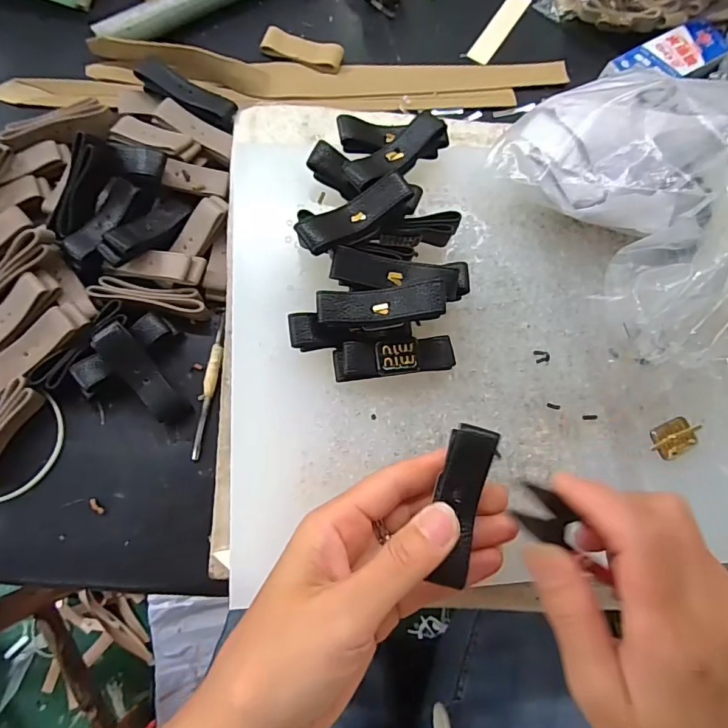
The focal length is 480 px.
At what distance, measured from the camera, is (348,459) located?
0.255m

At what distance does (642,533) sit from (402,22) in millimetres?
403

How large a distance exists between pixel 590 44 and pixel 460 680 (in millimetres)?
538

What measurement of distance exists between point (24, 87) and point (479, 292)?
0.339m

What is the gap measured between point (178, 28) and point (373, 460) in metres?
0.344

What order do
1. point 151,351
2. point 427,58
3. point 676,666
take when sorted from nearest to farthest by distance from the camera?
point 676,666, point 151,351, point 427,58

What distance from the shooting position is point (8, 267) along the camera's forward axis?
28.5 centimetres

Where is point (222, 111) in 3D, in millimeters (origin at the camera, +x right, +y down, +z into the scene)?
(-93, -166, 320)

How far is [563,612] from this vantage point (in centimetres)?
18.2

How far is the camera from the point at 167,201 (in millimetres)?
310

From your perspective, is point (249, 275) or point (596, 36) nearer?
point (249, 275)

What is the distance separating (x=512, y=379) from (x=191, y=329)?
0.204 metres

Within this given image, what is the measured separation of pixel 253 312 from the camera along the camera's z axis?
27.0 cm

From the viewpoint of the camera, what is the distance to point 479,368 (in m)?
0.272

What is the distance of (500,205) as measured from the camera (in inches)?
11.68

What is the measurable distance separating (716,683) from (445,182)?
26.8 centimetres

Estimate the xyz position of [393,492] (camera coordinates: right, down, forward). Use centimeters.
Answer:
(1.3, 5.6, 21.0)

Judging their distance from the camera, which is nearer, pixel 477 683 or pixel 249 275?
pixel 249 275

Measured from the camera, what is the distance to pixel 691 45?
368mm

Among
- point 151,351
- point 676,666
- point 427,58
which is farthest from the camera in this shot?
point 427,58

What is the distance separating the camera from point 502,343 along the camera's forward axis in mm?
277

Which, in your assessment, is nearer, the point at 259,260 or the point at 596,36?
the point at 259,260

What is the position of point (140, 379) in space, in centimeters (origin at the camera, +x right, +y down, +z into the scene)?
(-12.8, 0.9, 28.2)
